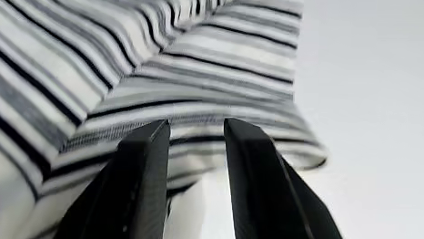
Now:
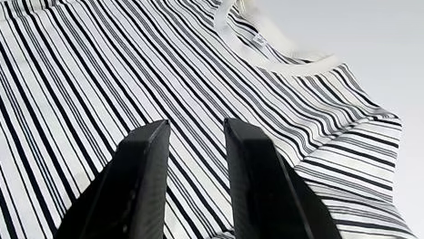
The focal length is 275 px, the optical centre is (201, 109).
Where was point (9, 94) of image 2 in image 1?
out of view
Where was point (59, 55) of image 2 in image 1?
out of view
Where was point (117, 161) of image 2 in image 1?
on the gripper
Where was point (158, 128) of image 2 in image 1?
on the gripper
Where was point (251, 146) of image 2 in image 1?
on the gripper
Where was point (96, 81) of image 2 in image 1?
out of view
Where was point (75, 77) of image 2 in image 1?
out of view
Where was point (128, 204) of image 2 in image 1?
on the gripper
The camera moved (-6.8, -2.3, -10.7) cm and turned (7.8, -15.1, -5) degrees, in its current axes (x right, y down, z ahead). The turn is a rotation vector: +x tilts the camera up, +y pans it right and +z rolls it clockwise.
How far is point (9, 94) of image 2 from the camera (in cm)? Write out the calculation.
In image 1: out of view, so can't triangulate
Depth by eye: about 22.3 cm
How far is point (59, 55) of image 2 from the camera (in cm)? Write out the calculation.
In image 1: out of view, so can't triangulate
Depth by eye: about 25.6 cm
